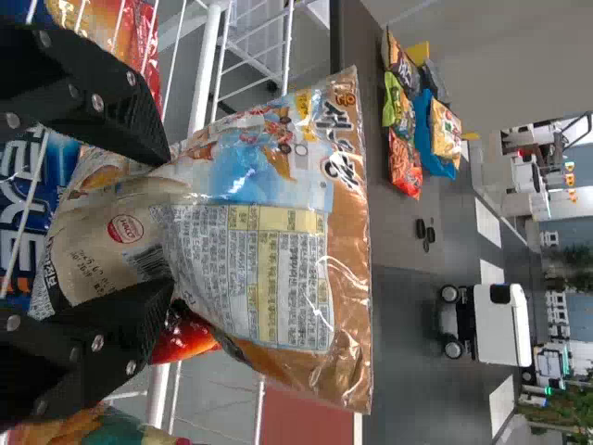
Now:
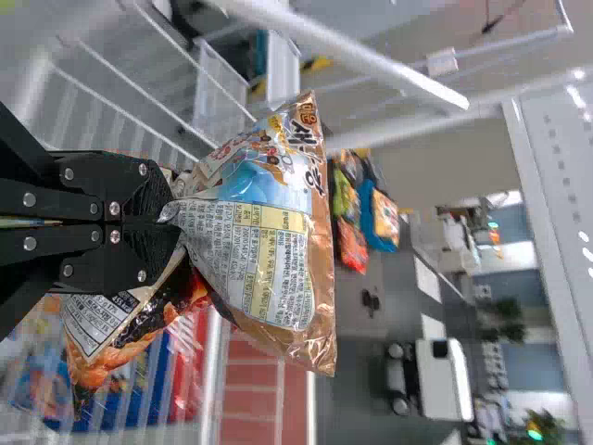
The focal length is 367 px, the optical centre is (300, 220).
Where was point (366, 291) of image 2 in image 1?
[421, 221]
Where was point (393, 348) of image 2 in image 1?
[447, 291]
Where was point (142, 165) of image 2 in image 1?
moved
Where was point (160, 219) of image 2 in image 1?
moved
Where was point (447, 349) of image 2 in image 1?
[509, 296]
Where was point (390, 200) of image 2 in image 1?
[453, 114]
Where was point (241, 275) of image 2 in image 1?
moved
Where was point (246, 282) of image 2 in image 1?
moved
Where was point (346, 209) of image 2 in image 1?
[399, 120]
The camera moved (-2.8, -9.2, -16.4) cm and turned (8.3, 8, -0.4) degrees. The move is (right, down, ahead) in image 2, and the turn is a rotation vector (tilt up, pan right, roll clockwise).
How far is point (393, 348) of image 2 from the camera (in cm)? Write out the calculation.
Match in image 1: (447, 291)
Lens distortion: small
Without the rotation = (447, 291) rotated by (-8.3, -8, 0.4) degrees = (394, 344)
Parallax in y = 344 - 348 = -4 px, too small to triangulate
Depth ≈ 372.5 cm
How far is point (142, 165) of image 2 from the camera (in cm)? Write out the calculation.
Match in image 1: it moved, so can't triangulate
Depth ≈ 14.7 cm
